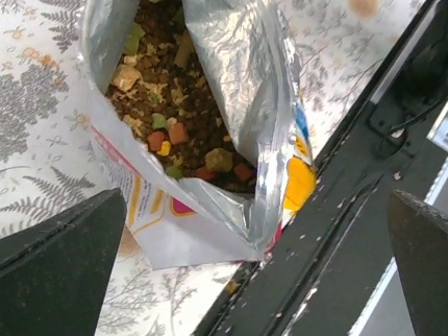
| approach-axis distance from the jaw tips to the bag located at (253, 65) (centimeters) | 12 |
